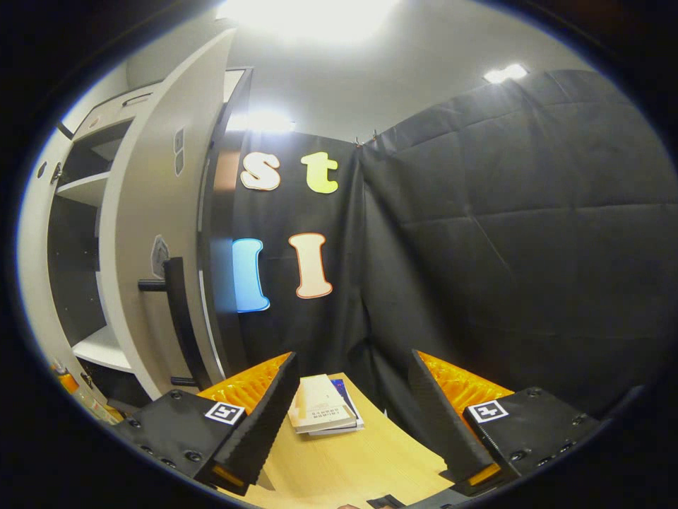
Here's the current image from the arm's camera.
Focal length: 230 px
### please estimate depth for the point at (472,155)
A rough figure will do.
Looks like 58 cm.

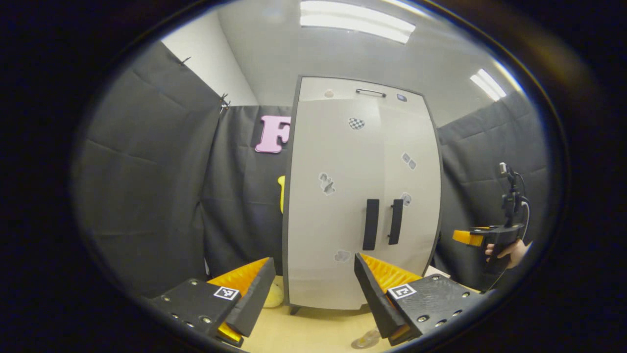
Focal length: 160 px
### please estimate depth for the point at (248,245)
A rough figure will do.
Looks like 85 cm.

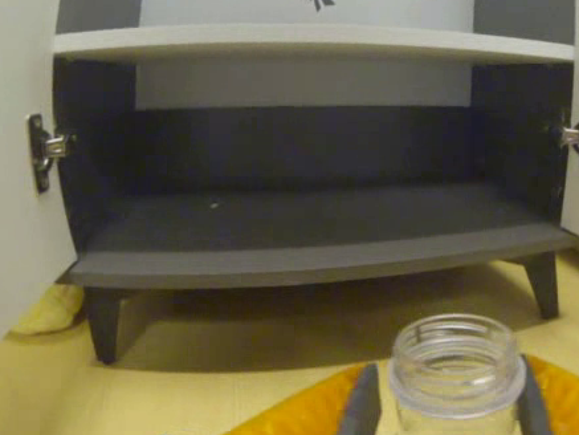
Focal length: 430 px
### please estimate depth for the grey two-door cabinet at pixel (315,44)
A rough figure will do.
Looks like 31 cm.

